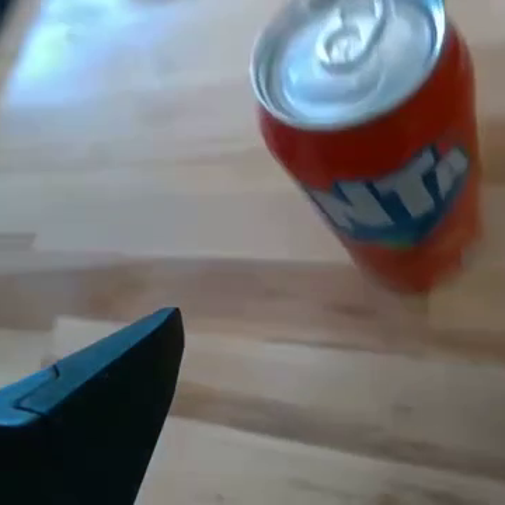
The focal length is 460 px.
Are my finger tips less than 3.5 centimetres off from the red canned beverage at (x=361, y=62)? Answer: No.
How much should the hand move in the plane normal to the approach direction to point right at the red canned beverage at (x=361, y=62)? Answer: Right by 0.1 centimetres; up by 6.1 centimetres.
